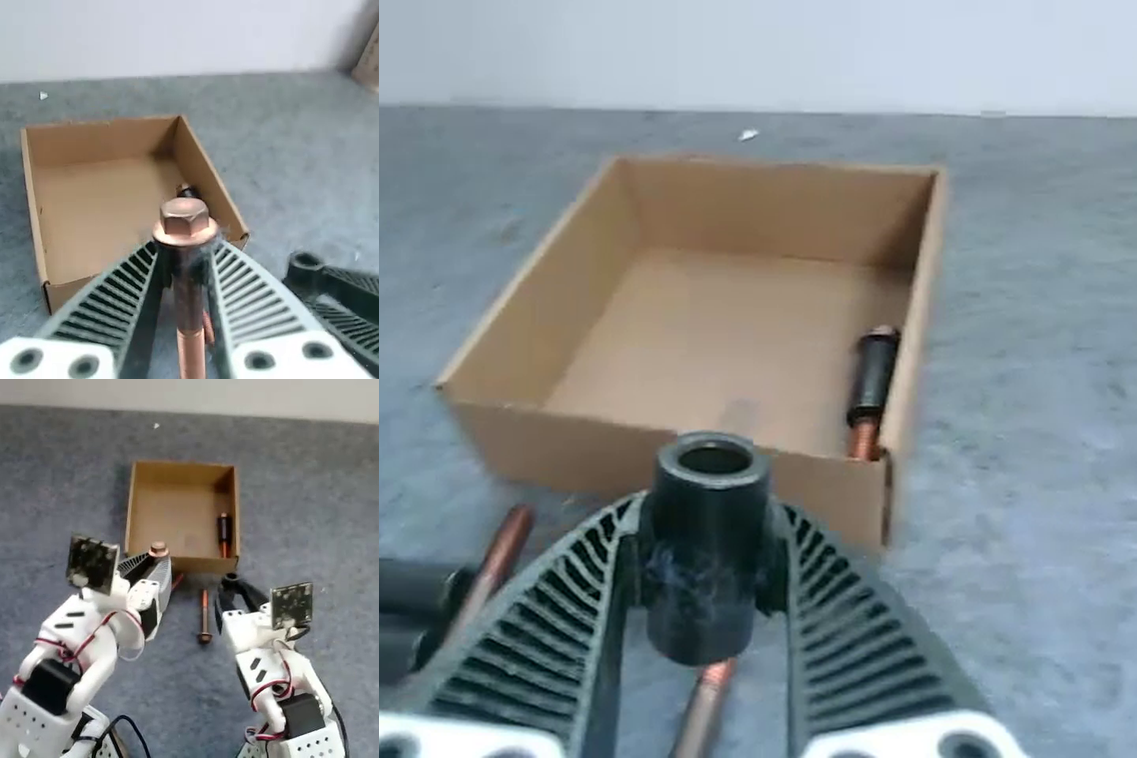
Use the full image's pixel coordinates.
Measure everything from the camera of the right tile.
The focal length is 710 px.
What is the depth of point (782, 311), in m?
0.318
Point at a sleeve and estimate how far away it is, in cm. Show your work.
Position in the image: (710, 538)
Edges: (708, 431), (708, 663)
Size in the image = 663 - 431 = 232 px
Real size ≈ 3.8 cm
Distance from the camera = focal length × real size / size in the image = 710 × 3.8 / 232 = 11.6 cm
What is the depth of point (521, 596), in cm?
9.4
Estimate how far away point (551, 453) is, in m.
0.242
